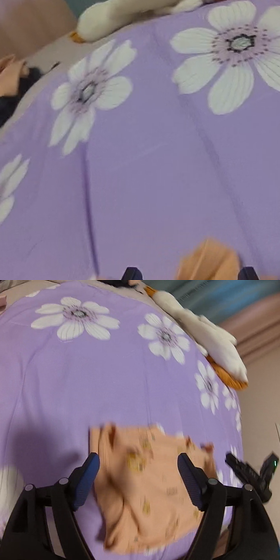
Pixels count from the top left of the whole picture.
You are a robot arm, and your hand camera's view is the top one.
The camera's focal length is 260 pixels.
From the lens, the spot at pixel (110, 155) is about 35.8 centimeters away.
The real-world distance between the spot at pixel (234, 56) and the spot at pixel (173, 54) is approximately 10.6 centimeters.
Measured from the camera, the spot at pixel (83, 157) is 39.8 centimeters away.
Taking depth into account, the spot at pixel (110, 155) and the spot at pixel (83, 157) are 6.1 centimeters apart.
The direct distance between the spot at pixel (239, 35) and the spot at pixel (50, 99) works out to 41.5 centimeters.
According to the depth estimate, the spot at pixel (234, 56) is 35.3 centimeters from the camera.
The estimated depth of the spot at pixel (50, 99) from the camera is 58.2 centimeters.
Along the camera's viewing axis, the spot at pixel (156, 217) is 24.1 centimeters out.
